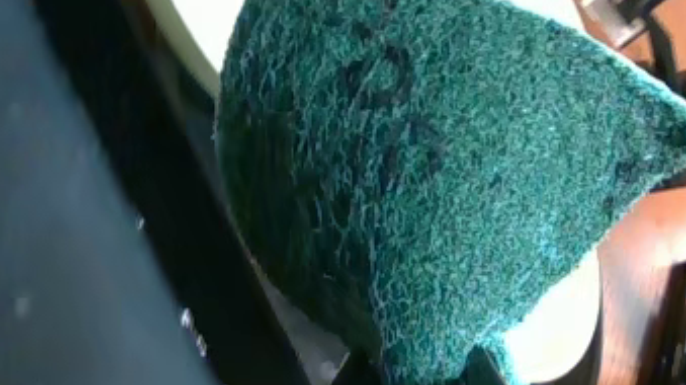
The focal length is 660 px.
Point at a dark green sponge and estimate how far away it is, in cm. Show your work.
Position in the image: (446, 140)
Endpoints: (241, 13), (552, 282)
Size in the image = √((552 − 241)² + (282 − 13)²) = 411 px
Physical size ≈ 5.7 cm
Distance from the camera = focal length × physical size / size in the image = 660 × 5.7 / 411 = 9.2 cm
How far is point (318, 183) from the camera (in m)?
0.088
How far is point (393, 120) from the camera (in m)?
0.085
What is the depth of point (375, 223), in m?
0.085
